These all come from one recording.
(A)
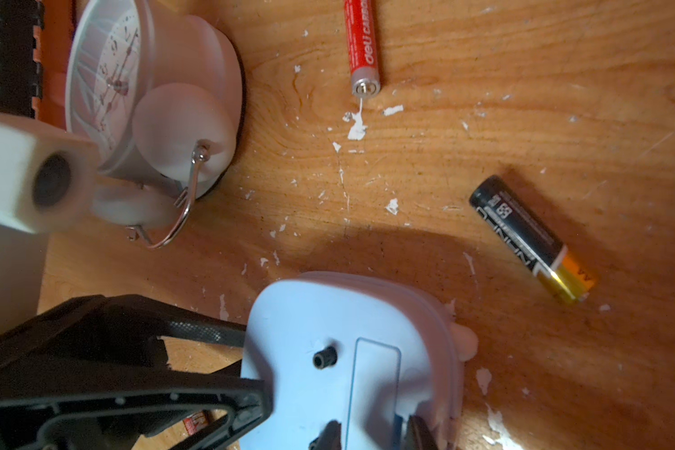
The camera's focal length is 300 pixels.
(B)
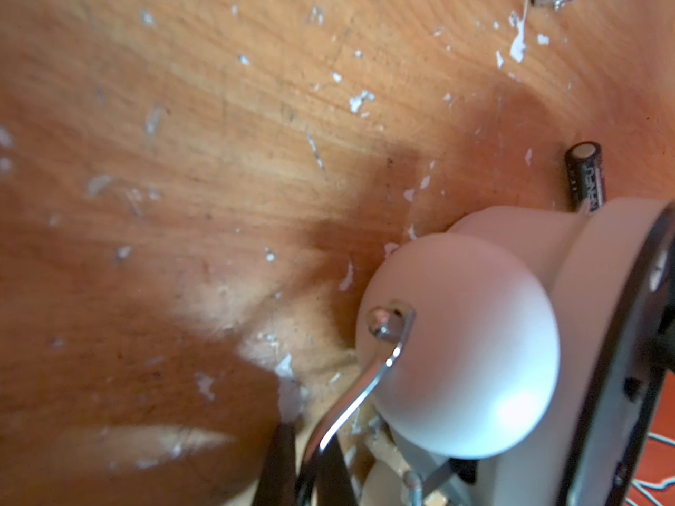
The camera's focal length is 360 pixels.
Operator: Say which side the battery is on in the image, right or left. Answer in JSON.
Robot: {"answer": "right"}
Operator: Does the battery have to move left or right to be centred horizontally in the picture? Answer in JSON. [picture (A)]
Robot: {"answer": "left"}
